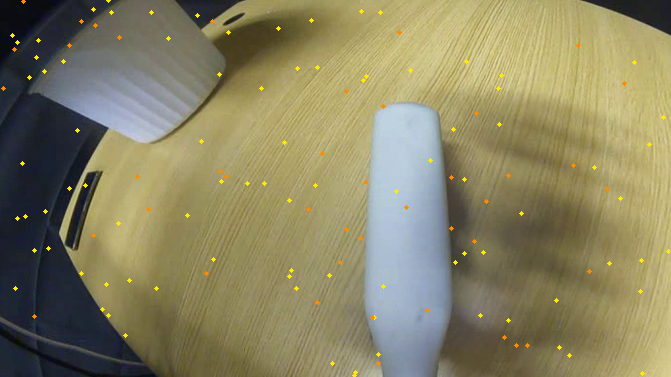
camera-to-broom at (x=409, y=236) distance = 10.4 cm
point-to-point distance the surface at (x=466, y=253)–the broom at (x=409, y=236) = 7.2 cm
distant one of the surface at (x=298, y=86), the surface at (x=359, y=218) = the surface at (x=298, y=86)
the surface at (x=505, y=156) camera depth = 17.3 cm
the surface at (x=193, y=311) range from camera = 20.5 cm
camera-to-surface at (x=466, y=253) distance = 15.5 cm
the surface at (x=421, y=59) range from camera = 23.5 cm
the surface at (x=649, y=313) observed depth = 9.3 cm
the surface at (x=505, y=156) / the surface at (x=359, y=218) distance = 10.2 cm
